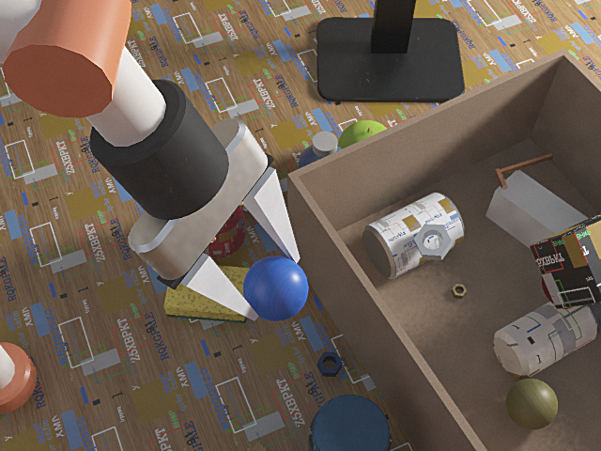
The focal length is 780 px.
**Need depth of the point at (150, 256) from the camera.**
about 0.543m

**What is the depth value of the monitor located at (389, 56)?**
about 1.196m

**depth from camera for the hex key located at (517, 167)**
about 1.008m

